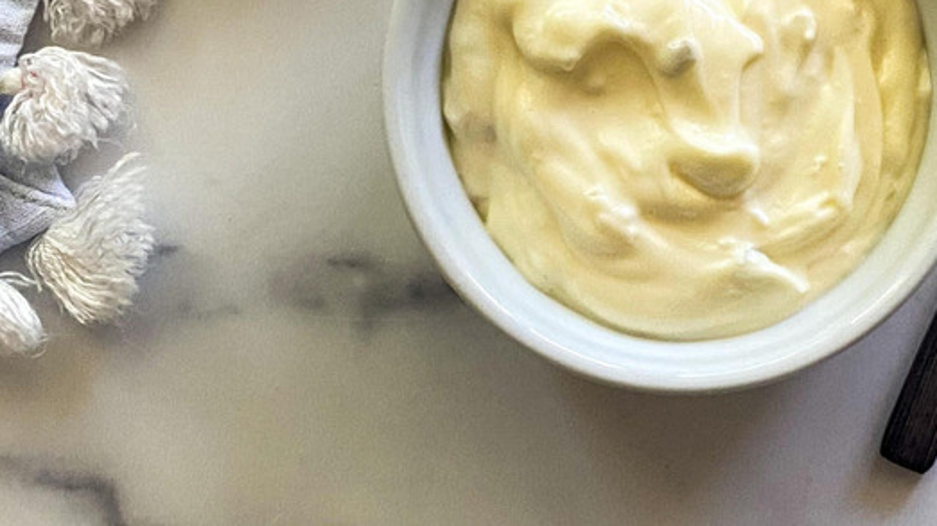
[INFO] point (x=769, y=194) range from camera: 33.2cm.
[INFO] direct distance the white tassel @ (x=97, y=246)–the bowl rim @ (x=402, y=58): 7.9cm.
[INFO] lens-to-white tassel @ (x=97, y=246) distance: 35.8cm.
[INFO] viewer distance to the bowl rim @ (x=402, y=58): 32.7cm.
[INFO] point (x=763, y=288) z-depth: 32.9cm.
